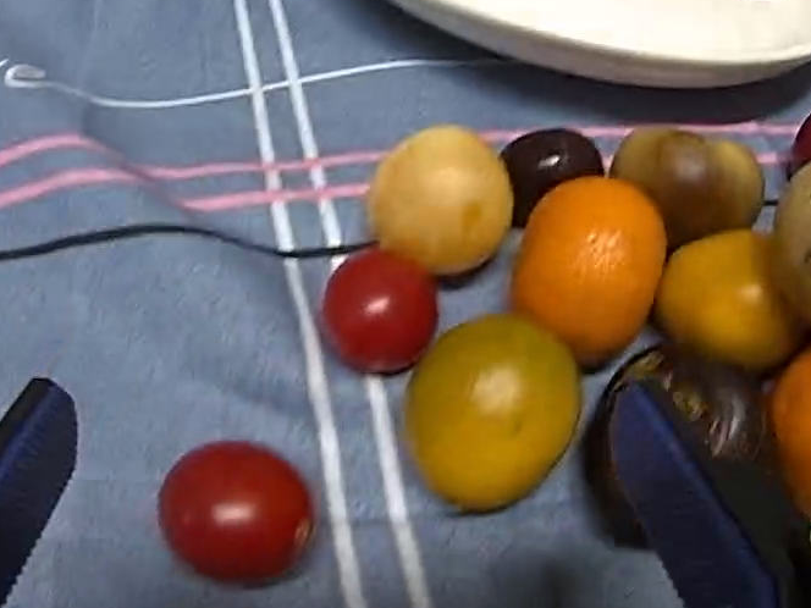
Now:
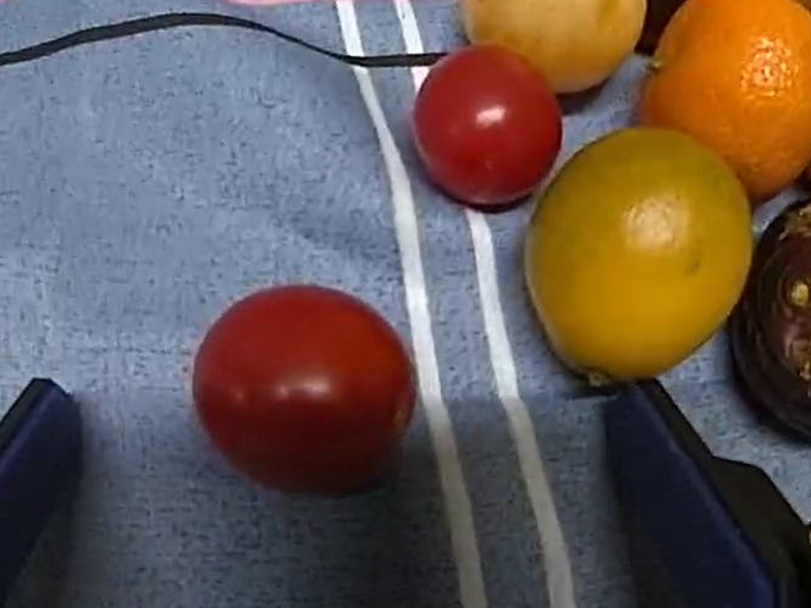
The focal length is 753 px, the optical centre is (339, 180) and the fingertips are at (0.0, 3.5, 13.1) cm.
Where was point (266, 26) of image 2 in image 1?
[215, 231]
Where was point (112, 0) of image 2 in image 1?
[95, 212]
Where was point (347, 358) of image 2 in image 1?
[261, 494]
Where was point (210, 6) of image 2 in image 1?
[171, 216]
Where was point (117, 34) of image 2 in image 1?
[99, 240]
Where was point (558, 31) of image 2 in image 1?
[434, 235]
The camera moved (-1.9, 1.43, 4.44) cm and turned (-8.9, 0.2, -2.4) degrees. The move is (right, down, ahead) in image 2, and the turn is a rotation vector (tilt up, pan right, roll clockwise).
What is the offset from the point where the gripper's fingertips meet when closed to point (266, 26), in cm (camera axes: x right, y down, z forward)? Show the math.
Match in image 1: (215, 231)
Lens distortion: small
Corrected for the turn = (215, 231) rotated by (8.9, -0.2, 2.4) degrees = (212, 108)
Shift in y = 108 - 26 = 82 px
Pixels from centre = 108 - 180 = -72 px
Depth = (focal length · move down - pixels from centre · move ahead) / shift = (753 · 1.43 - (-72) · 4.44) / 82 = (1076.79 - (-319.68)) / 82 = 1396.47 / 82 = 17.0 cm
Right of the camera = (x - centre x) · depth / focal length = (266 - 339) · 17.0 / 753 = -1.6 cm
Down from the camera = (y - centre y) · depth / focal length = (26 - 180) · 17.0 / 753 = -3.5 cm
From the fingertips = (right, down, depth) - fingertips = (-1.6, -3.5, 17.0) - (0.0, 3.5, 13.1) = (-1.6, -7.0, 3.9) cm
Between the fingers? no
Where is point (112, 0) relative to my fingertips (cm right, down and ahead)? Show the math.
Match in image 1: (95, 212)
Lens distortion: too large to triangulate
Estimated depth ≈ 16.0 cm
Right of the camera ≈ -5.1 cm
Down from the camera ≈ -4.0 cm
From the fingertips = (right, down, depth) - fingertips = (-5.1, -4.0, 16.0) - (0.0, 3.5, 13.1) = (-5.1, -7.5, 2.9) cm
Between the fingers? no
